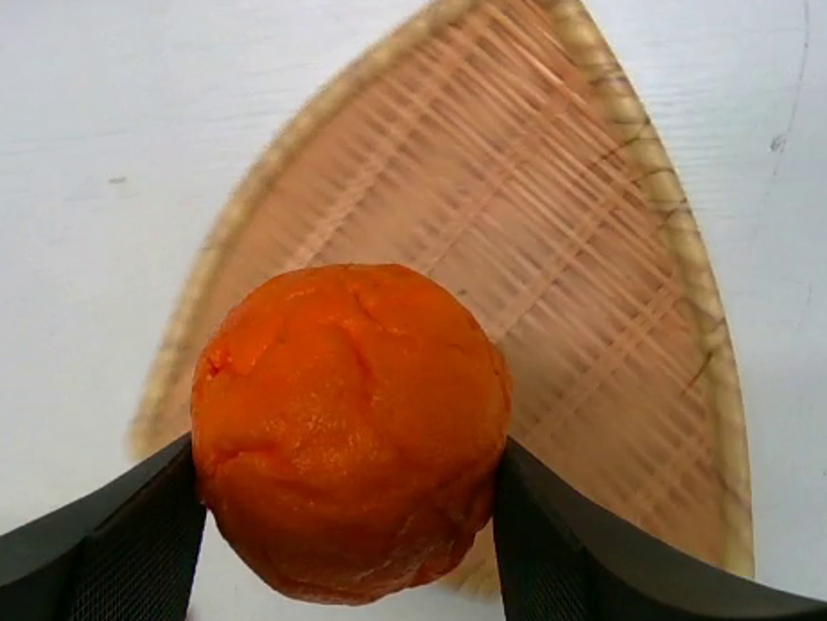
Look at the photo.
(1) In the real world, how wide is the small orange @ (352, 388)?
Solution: ~5.7 centimeters
